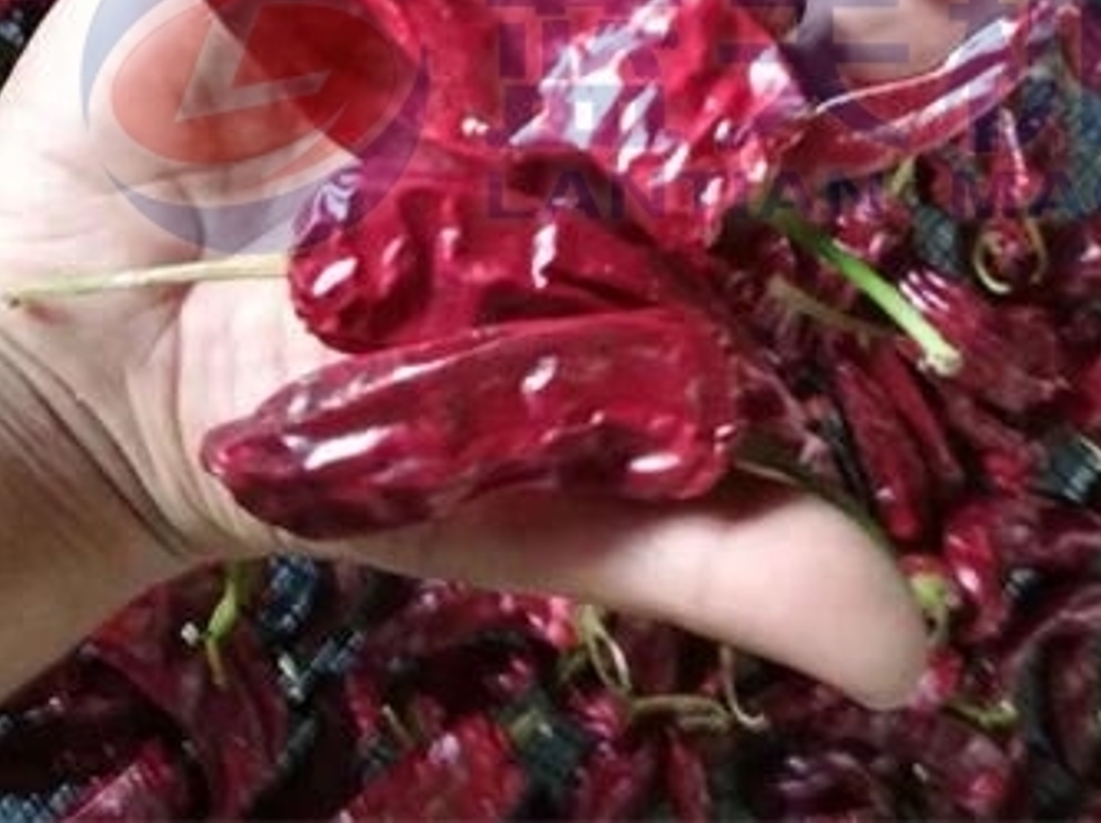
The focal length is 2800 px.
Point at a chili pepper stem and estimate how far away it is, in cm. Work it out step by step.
Pixel: (153, 279)
Endpoints: (4, 299), (289, 262)
Apparent size = √((289 - 4)² + (299 - 262)²) = 287 px
Real size ≈ 3.7 cm
Depth = focal length × real size / apparent size = 2800 × 3.7 / 287 = 36.1 cm
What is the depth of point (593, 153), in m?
0.378
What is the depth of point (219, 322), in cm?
38.3
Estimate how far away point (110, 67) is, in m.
0.380
